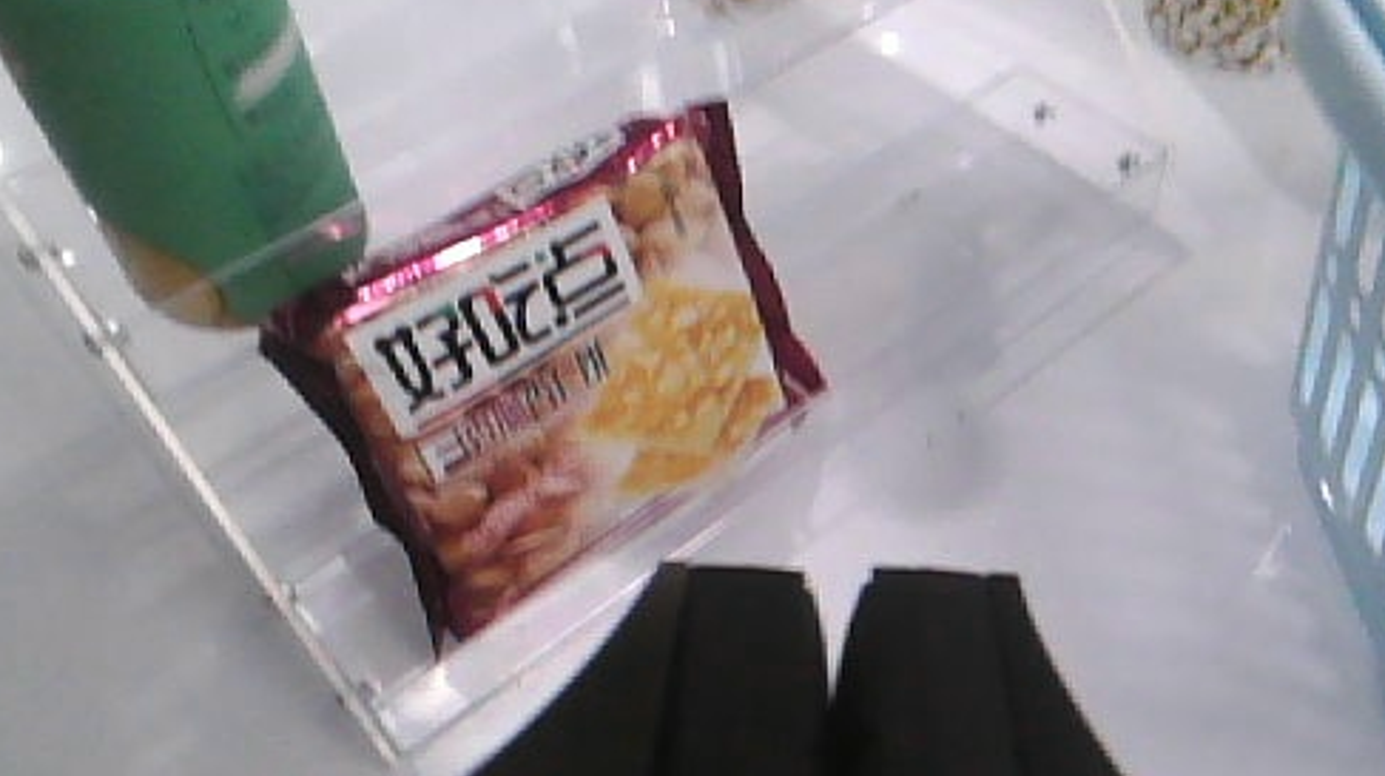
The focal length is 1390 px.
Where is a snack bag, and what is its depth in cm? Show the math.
Position in the image: (547, 365)
Edge pixels: (361, 481), (753, 244)
Apparent size = √((753 - 361)² + (481 - 244)²) = 458 px
Physical size ≈ 13.4 cm
Distance = focal length × physical size / apparent size = 1390 × 13.4 / 458 = 40.7 cm
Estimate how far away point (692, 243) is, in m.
0.408
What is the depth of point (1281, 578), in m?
0.440
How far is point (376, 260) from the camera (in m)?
0.368
